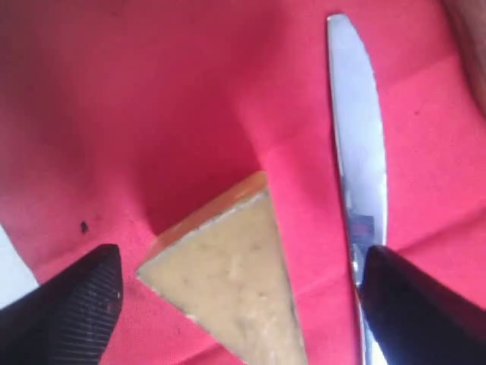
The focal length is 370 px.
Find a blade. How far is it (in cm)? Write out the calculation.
Location: (358, 128)
Edge pixels: (337, 150), (383, 145)
Size in pixels = √((383 − 337)² + (150 − 145)²) = 46 px
Actual size ≈ 1.7 cm
Distance = focal length × actual size ÷ size in pixels = 370 × 1.7 ÷ 46 = 13.7 cm
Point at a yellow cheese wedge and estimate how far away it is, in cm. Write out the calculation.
Location: (216, 265)
Edge pixels: (160, 295), (285, 267)
Size in pixels = √((285 − 160)² + (295 − 267)²) = 128 px
Actual size ≈ 3.9 cm
Distance = focal length × actual size ÷ size in pixels = 370 × 3.9 ÷ 128 = 11.3 cm
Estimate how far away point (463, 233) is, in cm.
14.3
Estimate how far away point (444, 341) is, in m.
0.08
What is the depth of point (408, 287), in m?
0.09
